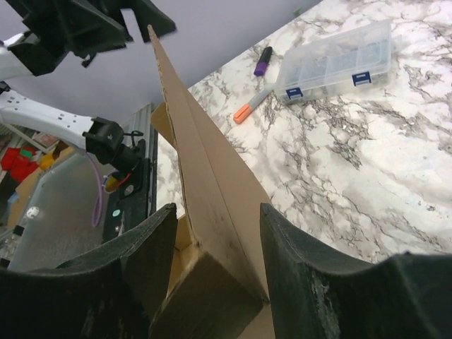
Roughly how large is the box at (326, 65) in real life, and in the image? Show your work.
Actual span: about 19.9 cm
Opposite edges: (278, 76), (391, 51)
Span in pixels = sqrt((391 - 278)^2 + (76 - 51)^2) = 116 px
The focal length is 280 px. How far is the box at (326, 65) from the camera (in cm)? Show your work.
Depth = focal length * actual span / span in pixels = 280 * 19.9 / 116 = 48.0 cm
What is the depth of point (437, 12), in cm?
50.1
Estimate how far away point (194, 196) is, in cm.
12.4
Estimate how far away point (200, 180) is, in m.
0.145
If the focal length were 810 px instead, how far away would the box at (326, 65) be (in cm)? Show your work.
Depth = focal length * actual span / span in pixels = 810 * 19.9 / 116 = 139.0 cm
